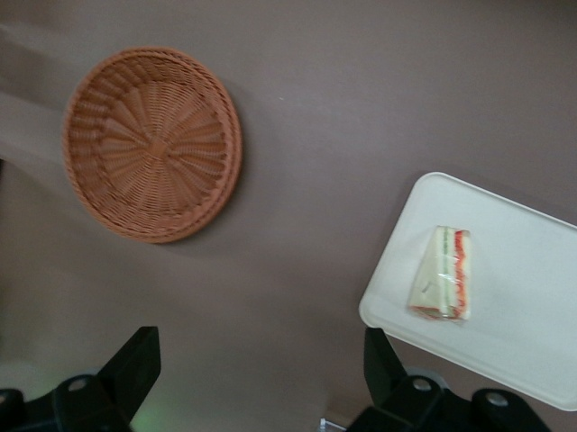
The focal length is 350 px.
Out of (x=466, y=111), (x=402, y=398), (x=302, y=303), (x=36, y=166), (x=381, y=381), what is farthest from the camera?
(x=36, y=166)

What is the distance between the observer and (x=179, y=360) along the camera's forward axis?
620 mm

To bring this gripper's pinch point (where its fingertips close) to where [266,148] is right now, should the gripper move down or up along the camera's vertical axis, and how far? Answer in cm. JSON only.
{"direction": "up", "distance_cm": 16.6}

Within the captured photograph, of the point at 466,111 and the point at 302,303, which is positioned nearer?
the point at 466,111

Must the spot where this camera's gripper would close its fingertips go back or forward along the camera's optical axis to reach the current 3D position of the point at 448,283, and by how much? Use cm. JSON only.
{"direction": "forward", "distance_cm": 29.9}

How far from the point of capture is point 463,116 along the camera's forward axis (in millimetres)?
510

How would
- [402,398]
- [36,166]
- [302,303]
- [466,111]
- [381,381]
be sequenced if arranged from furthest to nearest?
[36,166], [302,303], [466,111], [381,381], [402,398]

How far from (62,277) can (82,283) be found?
1.59 inches

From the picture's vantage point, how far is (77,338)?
2.114ft

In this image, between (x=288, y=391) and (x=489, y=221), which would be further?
(x=288, y=391)

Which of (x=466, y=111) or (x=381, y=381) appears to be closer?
(x=381, y=381)

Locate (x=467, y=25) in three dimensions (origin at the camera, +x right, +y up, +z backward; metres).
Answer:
(0.252, 0.279, -0.496)

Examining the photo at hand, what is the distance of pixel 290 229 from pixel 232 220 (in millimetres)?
98

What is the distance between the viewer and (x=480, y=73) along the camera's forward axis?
0.50 metres

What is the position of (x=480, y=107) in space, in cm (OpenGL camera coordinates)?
(27.5, 16.5, -50.6)

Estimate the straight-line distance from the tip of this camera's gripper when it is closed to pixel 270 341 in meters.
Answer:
0.46

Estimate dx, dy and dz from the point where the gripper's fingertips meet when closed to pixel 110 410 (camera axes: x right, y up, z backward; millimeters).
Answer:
(-33, 5, 76)

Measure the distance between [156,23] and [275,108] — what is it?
0.24 meters

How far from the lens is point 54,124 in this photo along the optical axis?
0.60 metres

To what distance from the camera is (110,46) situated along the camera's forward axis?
22.51 inches

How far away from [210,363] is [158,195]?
304 mm

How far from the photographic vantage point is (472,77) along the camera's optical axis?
0.50 m

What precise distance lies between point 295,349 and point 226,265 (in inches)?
7.18

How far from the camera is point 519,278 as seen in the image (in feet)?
1.72

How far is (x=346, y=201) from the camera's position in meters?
0.55

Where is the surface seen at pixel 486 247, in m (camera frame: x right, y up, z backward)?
(0.295, -0.040, -0.525)

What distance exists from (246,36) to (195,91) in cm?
11.6
